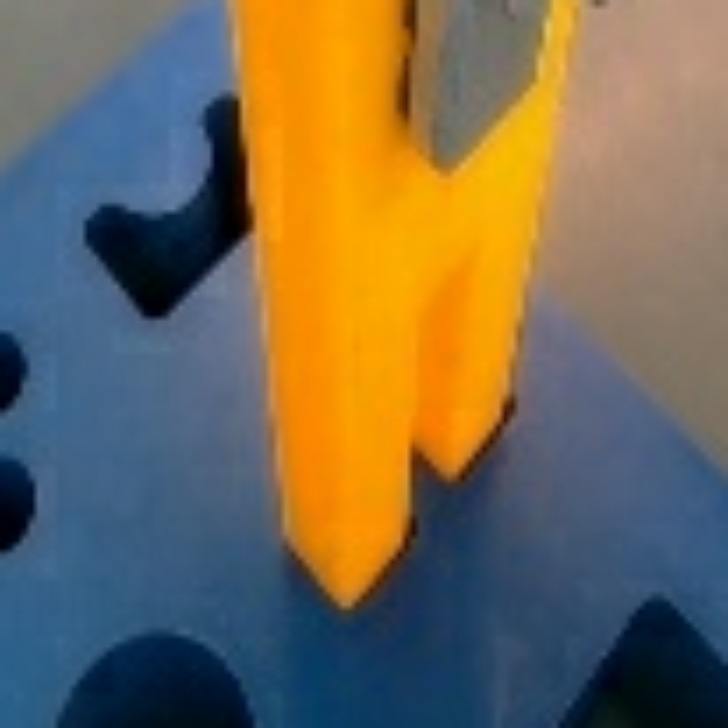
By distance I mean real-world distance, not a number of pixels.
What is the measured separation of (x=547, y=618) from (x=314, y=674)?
5.0 cm

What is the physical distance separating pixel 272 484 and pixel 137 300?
0.075 meters

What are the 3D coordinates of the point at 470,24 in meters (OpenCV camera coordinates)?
(0.012, -0.028, 0.122)

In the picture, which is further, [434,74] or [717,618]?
[717,618]

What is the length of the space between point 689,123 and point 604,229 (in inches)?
1.71

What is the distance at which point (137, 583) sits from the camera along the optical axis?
0.241m

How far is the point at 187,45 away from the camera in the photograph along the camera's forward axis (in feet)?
0.989

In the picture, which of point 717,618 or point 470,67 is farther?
point 717,618

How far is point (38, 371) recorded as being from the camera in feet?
0.857

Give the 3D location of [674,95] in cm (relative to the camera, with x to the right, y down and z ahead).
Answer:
(10.1, -6.6, 35.9)

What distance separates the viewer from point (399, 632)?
0.777 feet

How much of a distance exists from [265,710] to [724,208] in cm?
19.3

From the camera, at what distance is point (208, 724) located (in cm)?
27.0

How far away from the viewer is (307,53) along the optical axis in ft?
0.416

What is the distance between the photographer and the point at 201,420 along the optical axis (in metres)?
0.256

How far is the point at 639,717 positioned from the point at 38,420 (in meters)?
0.153

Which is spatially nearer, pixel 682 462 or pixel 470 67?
pixel 470 67

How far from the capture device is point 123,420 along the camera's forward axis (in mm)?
256

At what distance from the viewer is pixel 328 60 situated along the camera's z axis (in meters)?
0.125

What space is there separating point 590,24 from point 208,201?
152mm

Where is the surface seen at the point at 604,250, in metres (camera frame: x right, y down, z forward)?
(0.072, -0.026, 0.336)
